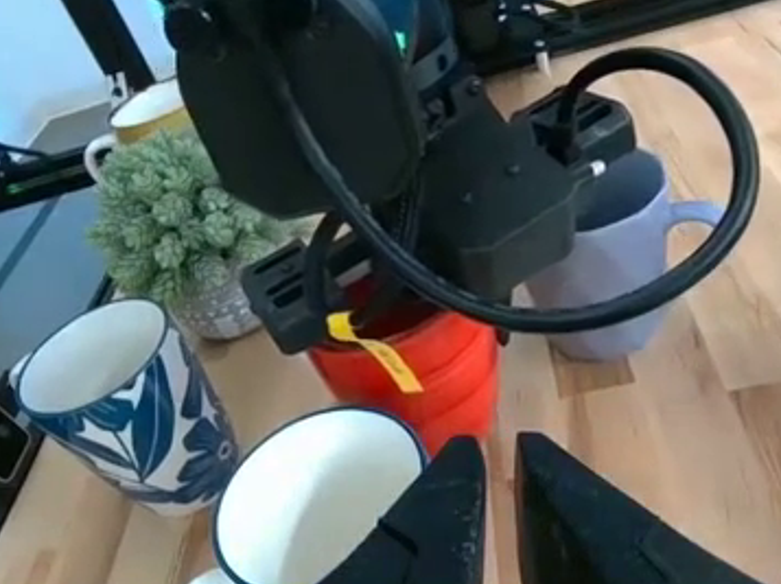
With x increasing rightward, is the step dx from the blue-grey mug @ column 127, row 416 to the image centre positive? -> yes
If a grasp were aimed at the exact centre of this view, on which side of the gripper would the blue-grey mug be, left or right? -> left
